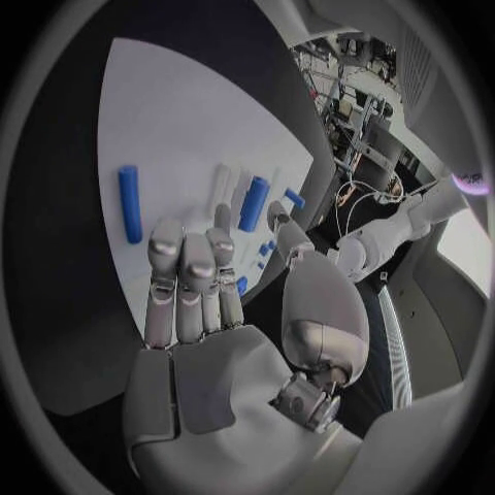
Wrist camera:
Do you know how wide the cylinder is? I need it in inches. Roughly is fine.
The cylinder: about 1 inch.
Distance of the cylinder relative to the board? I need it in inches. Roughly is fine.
Just about 5 inches.
